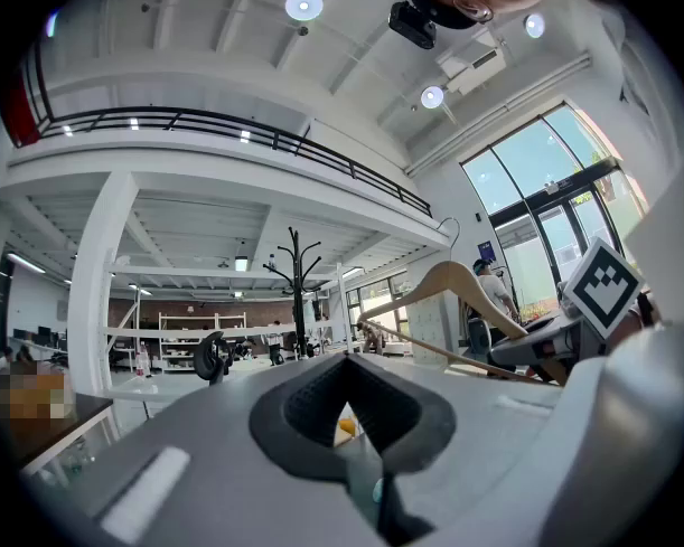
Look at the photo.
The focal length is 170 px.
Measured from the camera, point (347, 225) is 270cm away.
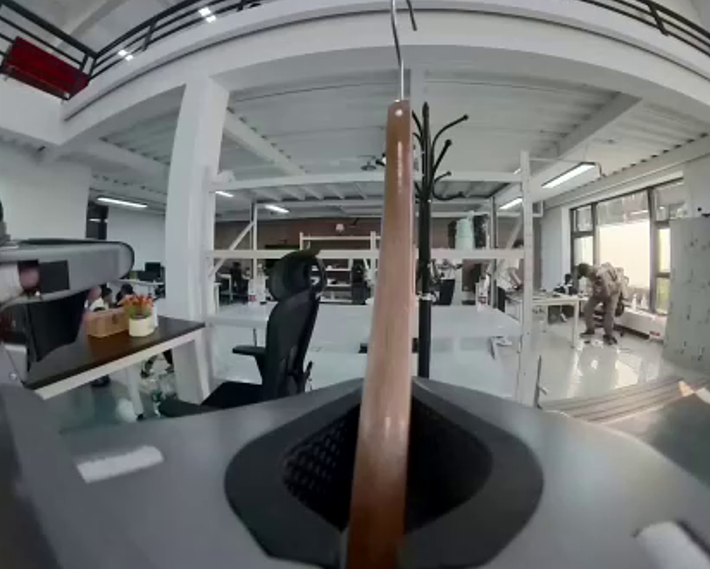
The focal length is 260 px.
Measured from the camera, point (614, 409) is 154cm away.
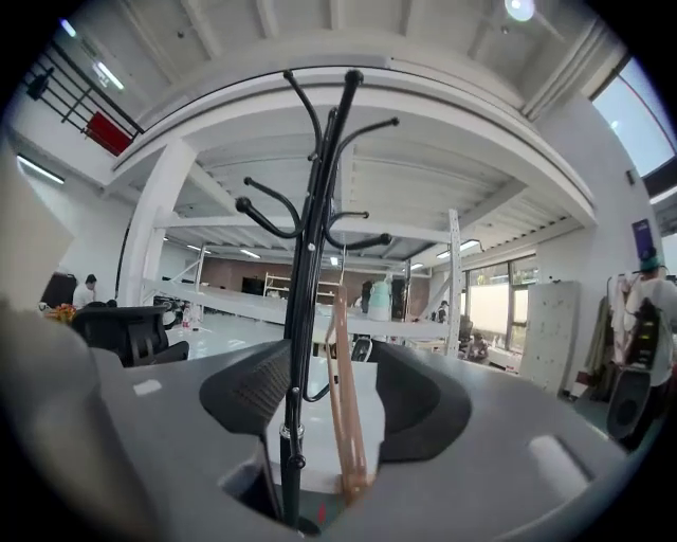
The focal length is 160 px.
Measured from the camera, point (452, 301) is 61cm away.
